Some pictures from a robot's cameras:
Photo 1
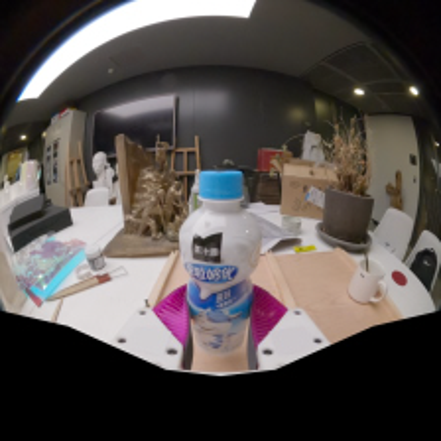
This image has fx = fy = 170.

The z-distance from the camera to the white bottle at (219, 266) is 3.6 in.
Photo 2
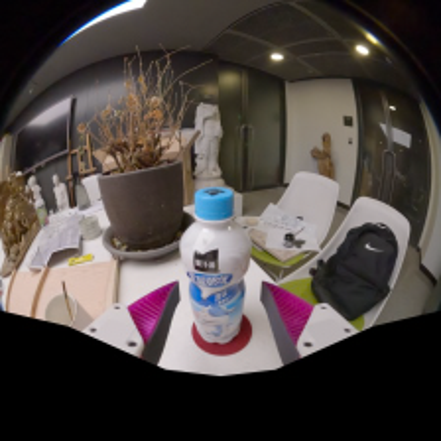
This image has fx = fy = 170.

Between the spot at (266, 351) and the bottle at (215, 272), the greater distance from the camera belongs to the spot at (266, 351).
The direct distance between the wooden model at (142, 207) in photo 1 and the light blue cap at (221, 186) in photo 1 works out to 20.7 in.
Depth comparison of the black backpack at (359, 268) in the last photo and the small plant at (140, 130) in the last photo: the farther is the black backpack.
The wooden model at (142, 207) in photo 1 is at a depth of 21.4 in.
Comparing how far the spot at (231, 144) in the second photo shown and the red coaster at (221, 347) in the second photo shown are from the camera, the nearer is the red coaster at (221, 347) in the second photo shown.
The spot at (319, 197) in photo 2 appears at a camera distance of 37.7 in.
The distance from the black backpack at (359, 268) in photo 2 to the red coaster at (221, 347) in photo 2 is 23.4 in.
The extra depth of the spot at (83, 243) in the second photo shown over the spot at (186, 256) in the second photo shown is 11.7 in.
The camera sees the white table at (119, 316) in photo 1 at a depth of 10.1 in.
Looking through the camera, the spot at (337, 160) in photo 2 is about 105.0 in away.
